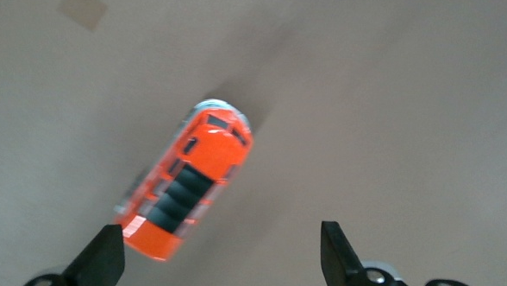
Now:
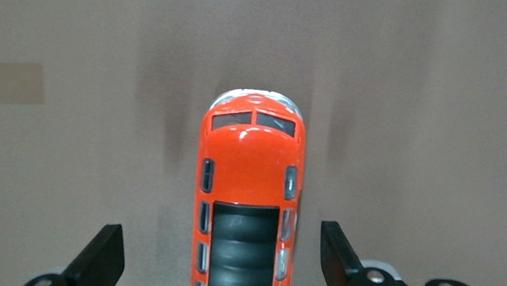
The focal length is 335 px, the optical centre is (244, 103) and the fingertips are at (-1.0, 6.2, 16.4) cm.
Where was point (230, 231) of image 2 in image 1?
[185, 180]
